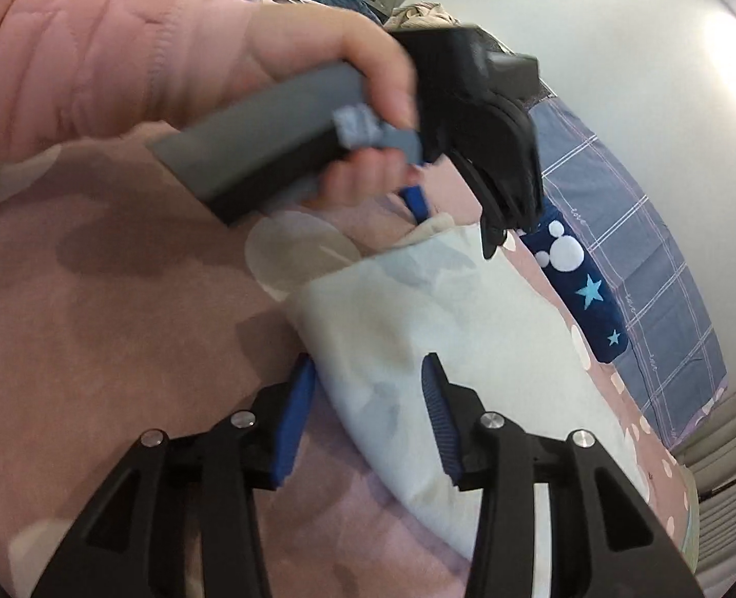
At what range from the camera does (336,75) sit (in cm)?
9.3

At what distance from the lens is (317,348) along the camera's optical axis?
12.2cm

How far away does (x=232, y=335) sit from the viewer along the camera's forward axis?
0.376ft

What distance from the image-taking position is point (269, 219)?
0.507 ft

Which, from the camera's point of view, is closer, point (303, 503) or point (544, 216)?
point (303, 503)

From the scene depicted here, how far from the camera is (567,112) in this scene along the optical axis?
904mm

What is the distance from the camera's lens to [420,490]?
0.372 feet

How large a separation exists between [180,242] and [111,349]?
5.7 cm

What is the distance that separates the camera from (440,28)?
0.088 m

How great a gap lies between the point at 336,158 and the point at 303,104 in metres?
0.025

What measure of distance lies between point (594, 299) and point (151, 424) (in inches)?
22.25

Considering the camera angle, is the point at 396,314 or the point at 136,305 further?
the point at 396,314

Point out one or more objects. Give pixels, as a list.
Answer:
- pink quilted sleeve [75,57]

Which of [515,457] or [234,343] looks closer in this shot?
[515,457]

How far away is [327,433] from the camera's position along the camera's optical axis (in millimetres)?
115

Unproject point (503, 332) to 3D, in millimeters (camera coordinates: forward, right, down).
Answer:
(222, 102, 26)

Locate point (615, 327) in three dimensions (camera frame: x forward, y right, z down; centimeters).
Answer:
(41.3, 41.7, 5.5)

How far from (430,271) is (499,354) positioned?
0.249ft
